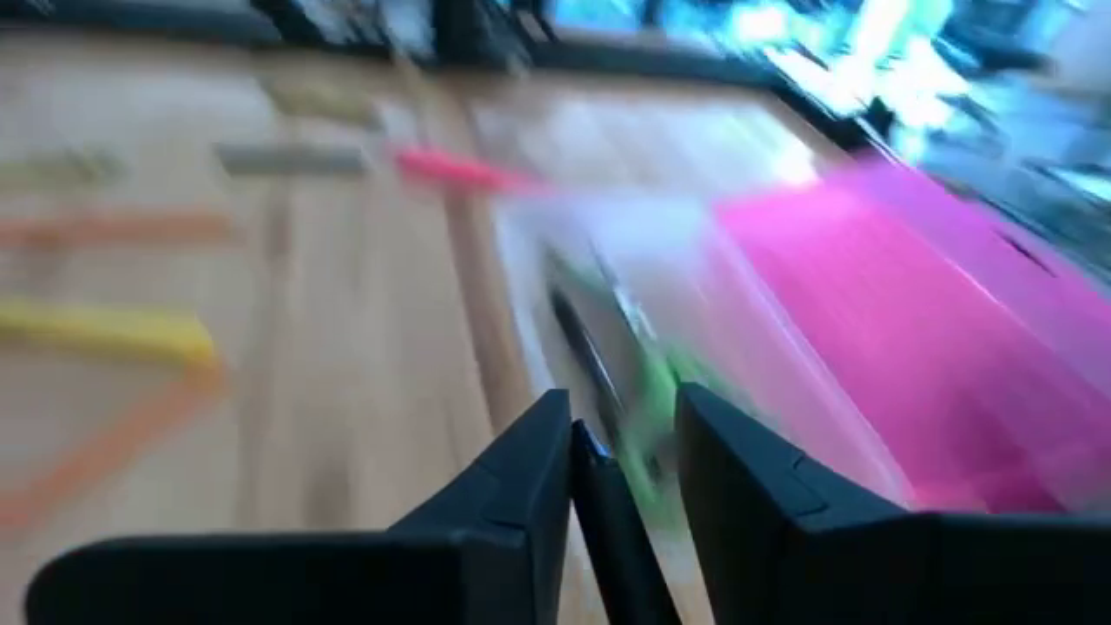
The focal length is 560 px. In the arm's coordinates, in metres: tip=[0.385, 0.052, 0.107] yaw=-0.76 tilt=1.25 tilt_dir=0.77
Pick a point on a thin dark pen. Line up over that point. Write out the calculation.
Thin dark pen: at (611, 514)
Spot straight below the gripper: below the image
Gap right in the image ≈ -0.005 m
Gap up in the image ≈ -0.027 m (as if seen from straight overhead; perspective puts the point's pixel above the landing spot)
Image right, in the arm's axes = (cos(yaw), sin(yaw)) = (cos(-0.76), sin(-0.76)) = (0.725, -0.689)
Image up, in the arm's axes = (-sin(yaw), cos(yaw)) = (0.689, 0.725)
Move = gap right × image right + gap up × image up = -0.005 × (0.725, -0.689) + (-0.027) × (0.689, 0.725) = (-0.022, -0.016) m
Target = tip + move = (0.385, 0.052) + (-0.022, -0.016) = (0.363, 0.036) m
Length of the move = √((-0.022)² + (-0.016)²) = 0.027 m
Lined up to begin with (within 0.02 m)? 0.027 ≥ 0.02, so no
